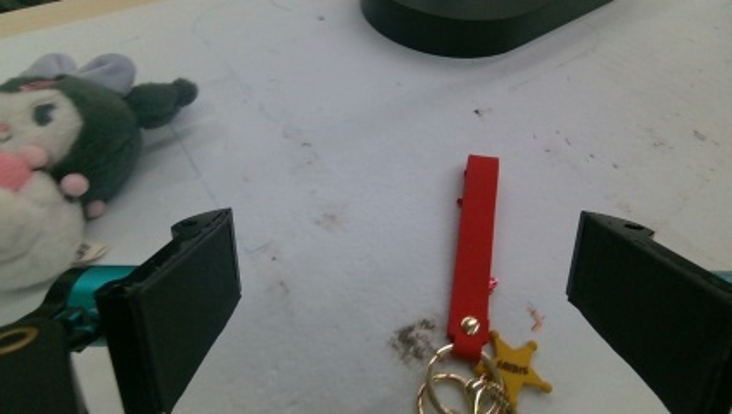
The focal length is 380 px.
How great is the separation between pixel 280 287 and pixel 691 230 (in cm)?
21.9

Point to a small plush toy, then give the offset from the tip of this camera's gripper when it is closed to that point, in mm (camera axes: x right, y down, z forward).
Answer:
[59, 163], offset (-140, -26, 44)

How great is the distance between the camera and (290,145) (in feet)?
0.73

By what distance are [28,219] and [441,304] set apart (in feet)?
0.55

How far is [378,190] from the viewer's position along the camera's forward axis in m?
0.21

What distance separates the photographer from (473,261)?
0.18 meters

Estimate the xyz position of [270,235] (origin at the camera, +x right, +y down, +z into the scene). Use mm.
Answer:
(-48, 14, 187)

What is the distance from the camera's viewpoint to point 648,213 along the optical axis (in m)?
0.21

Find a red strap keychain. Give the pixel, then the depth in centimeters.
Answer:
(477, 250), 17.8 centimeters

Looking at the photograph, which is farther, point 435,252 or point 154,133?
point 154,133

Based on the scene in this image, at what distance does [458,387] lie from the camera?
15.0 centimetres

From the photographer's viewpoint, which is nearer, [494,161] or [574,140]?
[494,161]

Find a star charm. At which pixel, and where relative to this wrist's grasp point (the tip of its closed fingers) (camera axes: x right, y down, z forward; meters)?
(517, 370), offset (0.052, 0.059, 0.038)

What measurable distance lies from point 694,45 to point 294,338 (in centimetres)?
39.0

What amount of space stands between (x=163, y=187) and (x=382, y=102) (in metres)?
0.14

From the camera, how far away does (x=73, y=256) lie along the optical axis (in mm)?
158

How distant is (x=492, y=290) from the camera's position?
0.17m

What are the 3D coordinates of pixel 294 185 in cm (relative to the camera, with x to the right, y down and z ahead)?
(-3.9, -1.2, 20.6)

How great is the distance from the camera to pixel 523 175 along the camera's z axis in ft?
0.72

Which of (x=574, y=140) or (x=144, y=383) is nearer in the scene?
(x=144, y=383)
